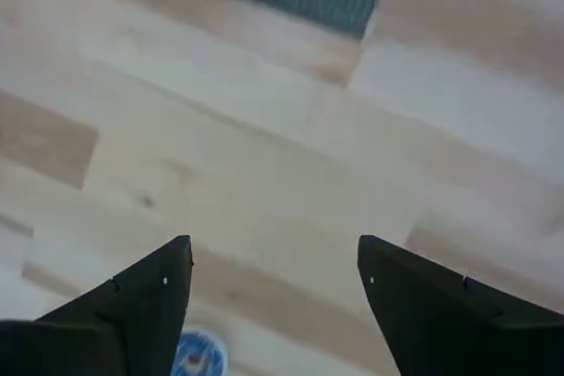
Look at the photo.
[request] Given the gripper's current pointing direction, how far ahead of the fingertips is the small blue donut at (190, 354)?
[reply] about 9.3 cm
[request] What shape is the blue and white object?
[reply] Round
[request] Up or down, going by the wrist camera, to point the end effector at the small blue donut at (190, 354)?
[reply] down
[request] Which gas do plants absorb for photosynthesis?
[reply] Carbon dioxide
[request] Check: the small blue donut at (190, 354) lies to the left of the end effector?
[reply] yes
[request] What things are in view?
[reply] Gripper fingers, wooden surface, round blue and white object, dark greenish item
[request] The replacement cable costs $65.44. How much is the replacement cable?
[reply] $65.44
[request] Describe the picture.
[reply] A black two-fingered gripper is above a pale wooden surface, with a round blue and white object at the bottom edge and a dark greenish item at the top edge.
